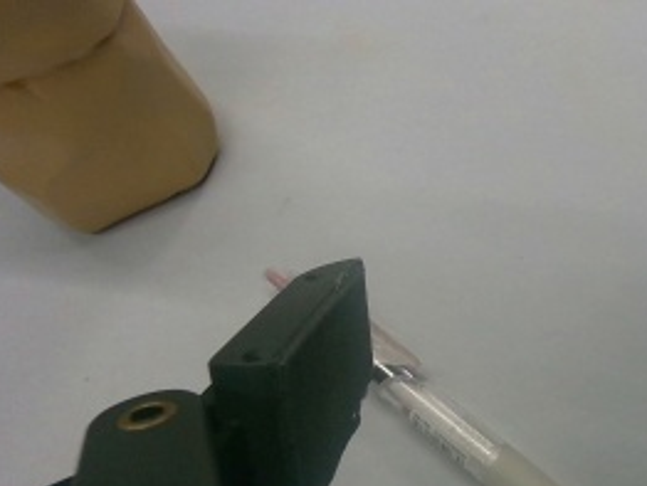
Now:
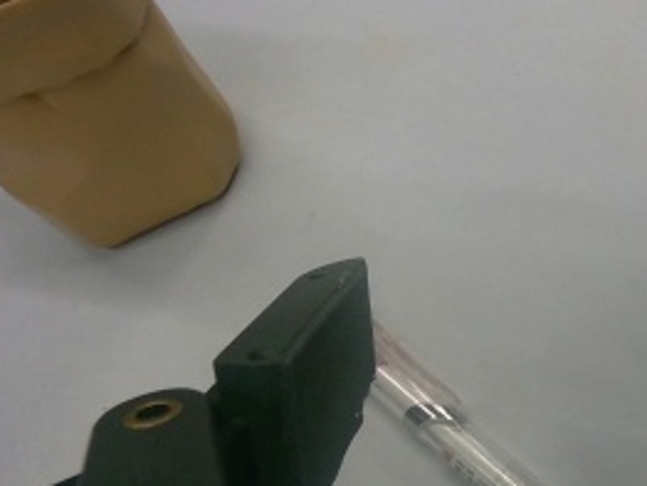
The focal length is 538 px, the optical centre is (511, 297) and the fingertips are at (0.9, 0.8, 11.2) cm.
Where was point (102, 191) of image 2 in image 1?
[83, 176]
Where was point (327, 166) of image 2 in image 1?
[302, 157]
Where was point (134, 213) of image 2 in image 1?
[115, 199]
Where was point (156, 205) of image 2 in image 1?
[136, 192]
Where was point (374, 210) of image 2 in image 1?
[348, 200]
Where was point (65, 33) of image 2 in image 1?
[46, 24]
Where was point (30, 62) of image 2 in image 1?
[13, 52]
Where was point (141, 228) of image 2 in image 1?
[123, 214]
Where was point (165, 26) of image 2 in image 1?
[143, 21]
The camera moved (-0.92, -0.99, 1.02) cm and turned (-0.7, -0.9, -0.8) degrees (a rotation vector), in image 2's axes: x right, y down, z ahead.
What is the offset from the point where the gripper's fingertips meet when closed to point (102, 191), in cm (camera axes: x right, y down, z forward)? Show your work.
Same point in image 1: (83, 176)
Lens distortion: small
With the camera's turn undone = (83, 176) rotated by (0.7, 0.9, 0.8) degrees = (97, 165)
Disparity in y = 165 − 191 = -26 px
Pixels from centre = 165 − 297 = -132 px
Depth = (focal length × move down − pixels from centre × move ahead) / disparity = (538 × (-0.99) − (-132) × 1.02) / (-26) = (-532.62 − (-134.64)) / (-26) = -397.98 / (-26) = 15.3 cm
Right of the camera ≈ -11.8 cm
Down from the camera ≈ -3.1 cm
Offset = (right, down, depth) − fingertips = (-11.8, -3.1, 15.3) − (0.9, 0.8, 11.2) = (-12.7, -3.9, 4.1) cm
If I closed now, would that point be between the fingertips? no
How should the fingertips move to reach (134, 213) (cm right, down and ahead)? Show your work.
Same point in image 1: (115, 199)
Lens distortion: small
With the camera's turn undone = (115, 199) rotated by (0.7, 0.9, 0.8) degrees = (128, 188)
Disparity in y = 188 − 213 = -25 px
Pixels from centre = 188 − 297 = -109 px
Depth = (focal length × move down − pixels from centre × move ahead) / disparity = (538 × (-0.99) − (-109) × 1.02) / (-25) = (-532.62 − (-111.18)) / (-25) = -421.44 / (-25) = 16.9 cm
Right of the camera ≈ -12.0 cm
Down from the camera ≈ -2.7 cm
Offset = (right, down, depth) − fingertips = (-12.0, -2.7, 16.9) − (0.9, 0.8, 11.2) = (-12.9, -3.5, 5.7) cm
If I closed now, would that point be between the fingertips? no
